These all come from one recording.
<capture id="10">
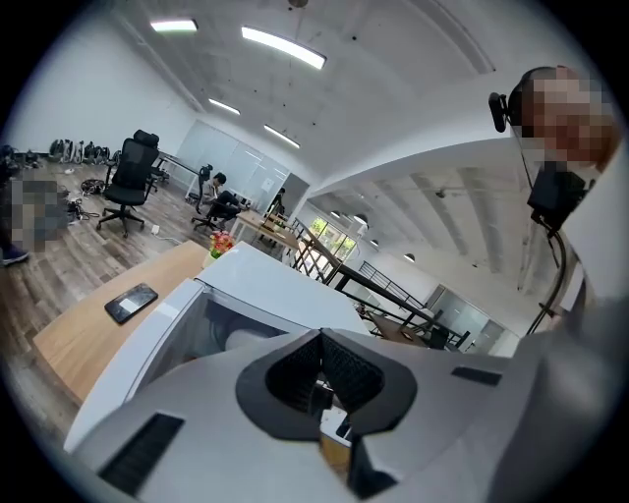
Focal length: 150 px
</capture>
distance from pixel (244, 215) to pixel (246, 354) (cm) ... 219.5
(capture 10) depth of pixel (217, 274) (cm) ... 24.2
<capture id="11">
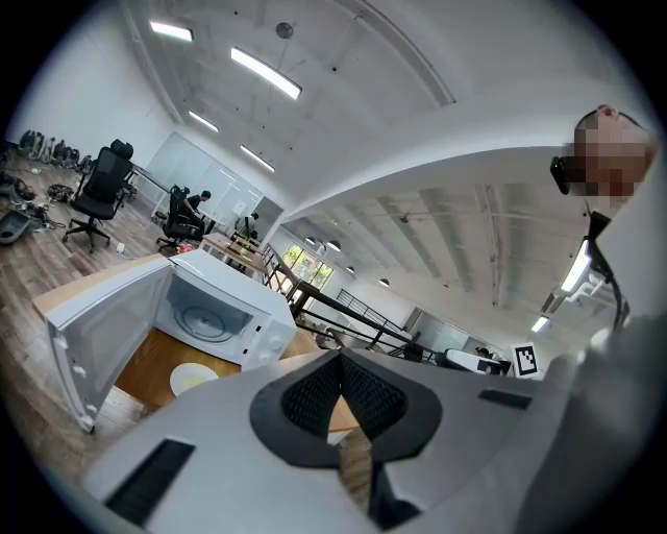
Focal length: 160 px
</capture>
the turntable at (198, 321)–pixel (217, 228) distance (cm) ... 502.1
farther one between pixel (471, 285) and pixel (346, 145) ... pixel (471, 285)
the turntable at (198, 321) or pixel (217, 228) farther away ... pixel (217, 228)
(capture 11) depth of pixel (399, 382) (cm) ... 6.2
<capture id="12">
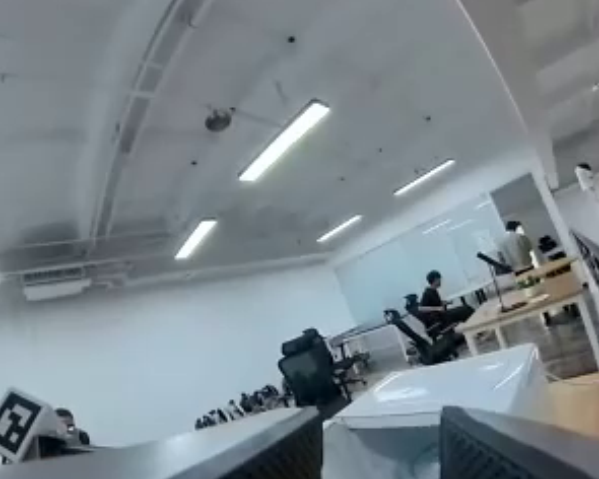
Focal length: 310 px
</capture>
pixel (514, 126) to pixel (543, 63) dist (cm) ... 148.5
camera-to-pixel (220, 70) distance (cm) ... 281.1
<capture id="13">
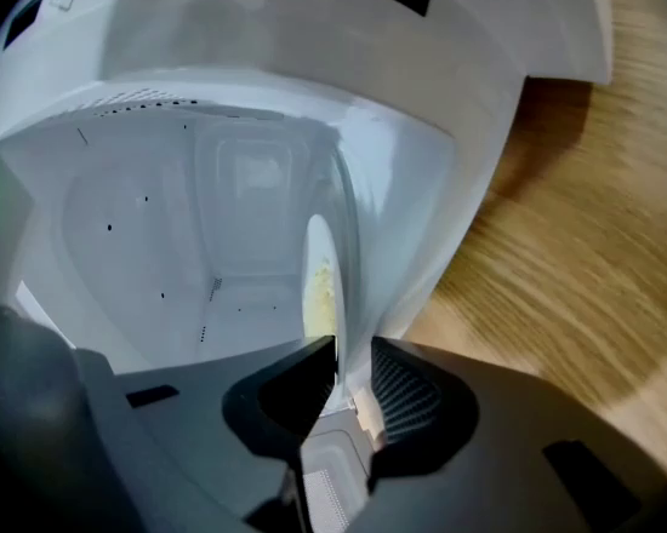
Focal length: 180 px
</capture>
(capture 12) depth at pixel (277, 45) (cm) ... 271.4
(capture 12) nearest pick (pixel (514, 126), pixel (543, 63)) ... pixel (543, 63)
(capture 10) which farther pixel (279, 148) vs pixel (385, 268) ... pixel (385, 268)
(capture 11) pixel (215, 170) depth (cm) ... 368.1
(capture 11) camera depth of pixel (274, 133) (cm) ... 325.9
